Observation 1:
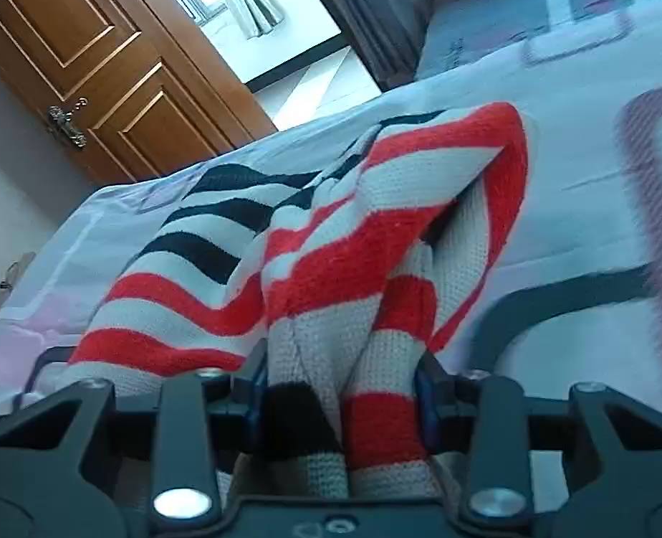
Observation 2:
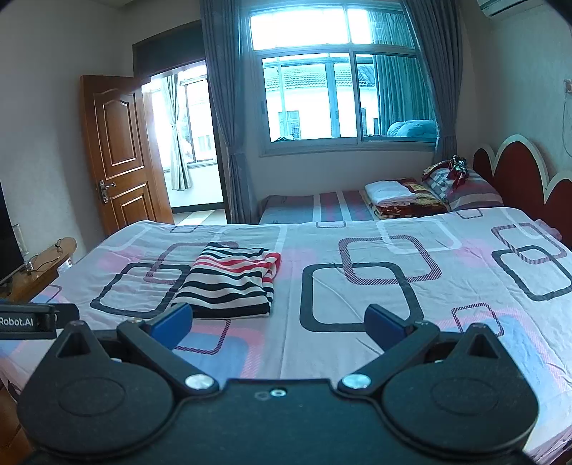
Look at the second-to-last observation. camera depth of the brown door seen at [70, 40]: 1.8 m.
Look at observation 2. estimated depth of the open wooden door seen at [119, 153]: 1.9 m.
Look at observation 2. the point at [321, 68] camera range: 2.1 m.
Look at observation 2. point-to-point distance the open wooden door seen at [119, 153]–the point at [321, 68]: 2.0 m.
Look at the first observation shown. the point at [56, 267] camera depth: 0.8 m.
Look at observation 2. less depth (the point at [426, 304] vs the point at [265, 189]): The point at [426, 304].
